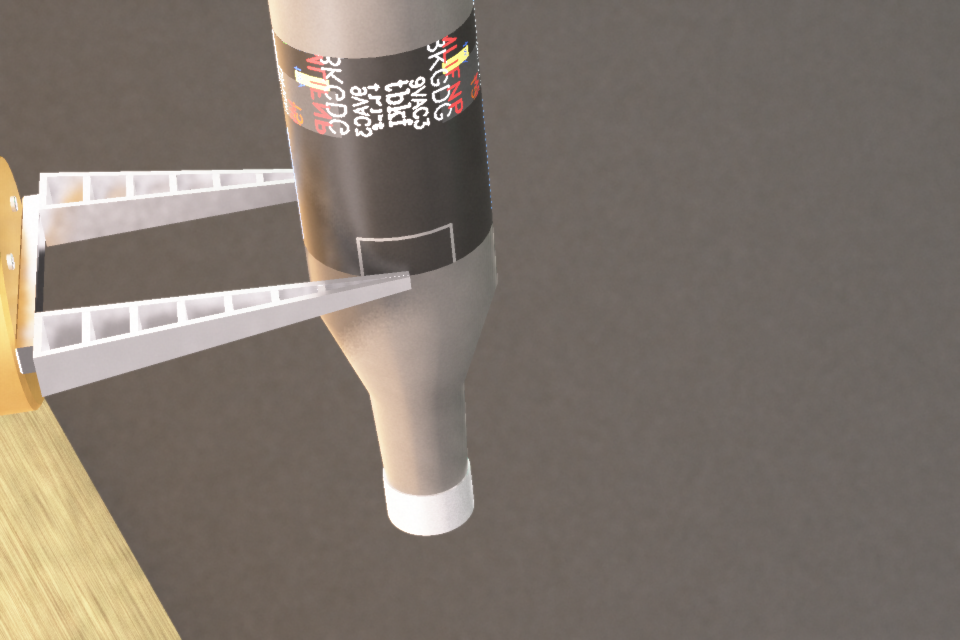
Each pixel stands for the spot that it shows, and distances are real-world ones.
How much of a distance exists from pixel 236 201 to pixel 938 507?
3.728ft

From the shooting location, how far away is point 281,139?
1.810 m

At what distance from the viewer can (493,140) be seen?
70.91 inches

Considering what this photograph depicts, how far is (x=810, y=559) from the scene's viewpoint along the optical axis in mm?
1715

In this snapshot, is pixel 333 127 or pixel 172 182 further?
pixel 172 182

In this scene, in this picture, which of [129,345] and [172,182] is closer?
[129,345]

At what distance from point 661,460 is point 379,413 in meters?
1.054

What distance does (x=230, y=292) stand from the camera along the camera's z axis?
0.640 m

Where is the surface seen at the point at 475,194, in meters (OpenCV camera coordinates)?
(-0.001, -0.038, 0.648)

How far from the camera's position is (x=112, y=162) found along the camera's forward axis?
1.812 metres

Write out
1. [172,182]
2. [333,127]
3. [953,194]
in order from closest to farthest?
[333,127], [172,182], [953,194]

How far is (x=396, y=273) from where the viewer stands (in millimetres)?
645

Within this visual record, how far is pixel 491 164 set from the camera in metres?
1.797

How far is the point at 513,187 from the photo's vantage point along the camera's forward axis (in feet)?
5.878

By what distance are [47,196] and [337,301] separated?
0.386 feet

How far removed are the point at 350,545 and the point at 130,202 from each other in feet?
3.510

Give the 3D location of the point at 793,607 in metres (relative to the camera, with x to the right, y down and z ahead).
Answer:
(0.251, 0.231, 1.707)

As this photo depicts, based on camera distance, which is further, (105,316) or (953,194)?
(953,194)

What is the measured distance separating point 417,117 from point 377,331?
7.6 centimetres

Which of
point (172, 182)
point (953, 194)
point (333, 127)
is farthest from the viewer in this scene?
point (953, 194)

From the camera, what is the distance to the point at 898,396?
1.739 metres

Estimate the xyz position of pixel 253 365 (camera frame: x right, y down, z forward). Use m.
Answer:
(-0.188, 0.038, 1.769)

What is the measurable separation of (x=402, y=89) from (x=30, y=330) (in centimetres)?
13.2
